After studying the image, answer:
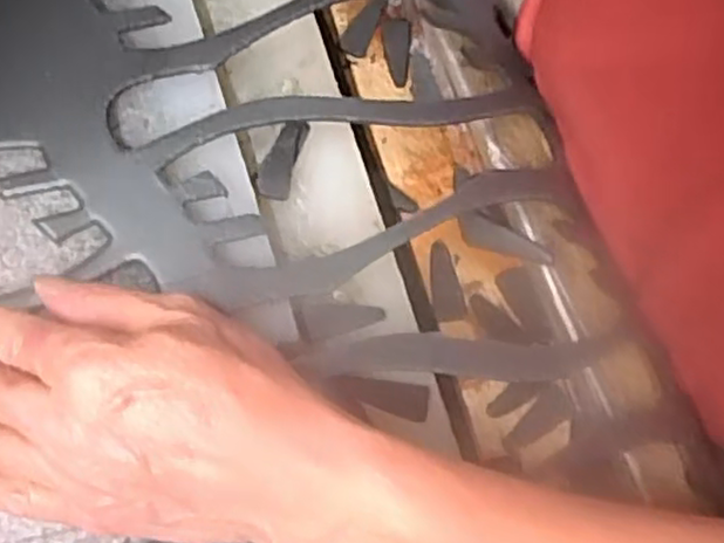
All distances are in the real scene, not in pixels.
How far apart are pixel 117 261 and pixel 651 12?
228 mm

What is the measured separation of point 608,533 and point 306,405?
0.107 meters

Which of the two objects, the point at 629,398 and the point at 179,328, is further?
the point at 629,398

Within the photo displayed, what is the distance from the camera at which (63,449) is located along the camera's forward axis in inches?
11.00

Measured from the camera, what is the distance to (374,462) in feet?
0.924

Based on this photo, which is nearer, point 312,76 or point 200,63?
point 200,63

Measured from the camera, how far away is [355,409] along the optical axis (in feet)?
1.168

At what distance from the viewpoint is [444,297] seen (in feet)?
1.355

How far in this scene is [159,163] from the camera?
344 mm

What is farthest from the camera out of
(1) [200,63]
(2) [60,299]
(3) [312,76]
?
(3) [312,76]

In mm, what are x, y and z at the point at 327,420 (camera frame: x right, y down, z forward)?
(-13, 52, 287)

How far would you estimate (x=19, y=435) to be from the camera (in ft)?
0.948

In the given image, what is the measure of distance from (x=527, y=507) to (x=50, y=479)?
169 mm

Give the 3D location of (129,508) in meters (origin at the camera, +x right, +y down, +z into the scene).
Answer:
(-0.084, 0.086, 0.290)

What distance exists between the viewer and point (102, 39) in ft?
1.155

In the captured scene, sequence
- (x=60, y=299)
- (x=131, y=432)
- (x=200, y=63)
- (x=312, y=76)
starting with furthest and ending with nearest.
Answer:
(x=312, y=76)
(x=200, y=63)
(x=60, y=299)
(x=131, y=432)

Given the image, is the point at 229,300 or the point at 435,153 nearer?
the point at 229,300

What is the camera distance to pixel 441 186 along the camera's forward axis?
0.425 meters

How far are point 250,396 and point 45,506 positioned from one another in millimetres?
92

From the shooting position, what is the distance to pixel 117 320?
30.5cm

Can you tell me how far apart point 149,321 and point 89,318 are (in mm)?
25

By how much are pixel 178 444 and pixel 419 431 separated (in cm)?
11.8

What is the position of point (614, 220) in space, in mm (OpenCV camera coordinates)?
(107, -23, 361)
